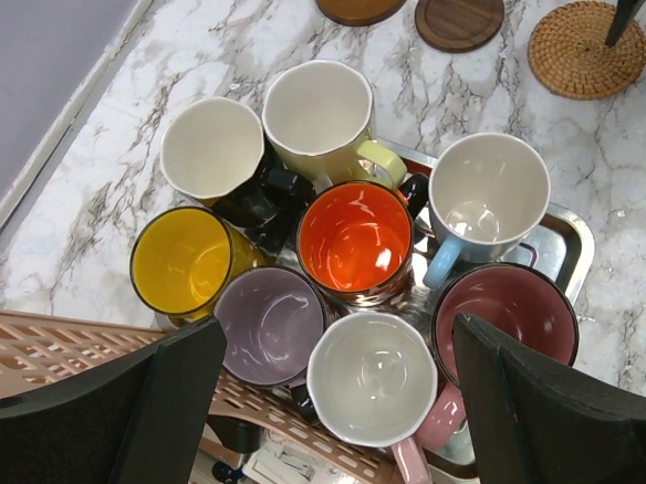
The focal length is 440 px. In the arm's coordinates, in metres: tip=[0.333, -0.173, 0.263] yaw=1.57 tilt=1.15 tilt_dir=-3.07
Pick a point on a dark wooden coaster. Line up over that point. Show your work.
Dark wooden coaster: at (456, 27)
Spot straight below the gripper: (393, 363)
Error right in the picture ≈ 0.075 m
Error up in the picture ≈ 0.333 m
Picture right, in the arm's axes = (cos(yaw), sin(yaw)) = (cos(1.57), sin(1.57)) = (0.001, 1.000)
Picture up, in the arm's axes = (-sin(yaw), cos(yaw)) = (-1.000, 0.001)
Move = error right × picture right + error up × picture up = 0.075 × (0.001, 1.000) + 0.333 × (-1.000, 0.001) = (-0.333, 0.075) m
New position = tip + move = (0.333, -0.173) + (-0.333, 0.075) = (0.000, -0.098) m
Distance to move = √((-0.333)² + 0.075²) = 0.341 m
Lined up already (within 0.02 m)? 0.341 ≥ 0.02, so no
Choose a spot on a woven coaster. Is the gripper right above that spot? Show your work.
Woven coaster: at (571, 60)
Spot straight below the gripper: (393, 363)
Error right in the picture ≈ 0.180 m
Error up in the picture ≈ 0.282 m
Picture right, in the arm's axes = (cos(yaw), sin(yaw)) = (cos(1.57), sin(1.57)) = (0.001, 1.000)
Picture up, in the arm's axes = (-sin(yaw), cos(yaw)) = (-1.000, 0.001)
Move = error right × picture right + error up × picture up = 0.180 × (0.001, 1.000) + 0.282 × (-1.000, 0.001) = (-0.282, 0.180) m
New position = tip + move = (0.333, -0.173) + (-0.282, 0.180) = (0.051, 0.007) m
Distance to move = √((-0.282)² + 0.180²) = 0.335 m
Lined up (within 0.02 m)? 0.335 ≥ 0.02, so no
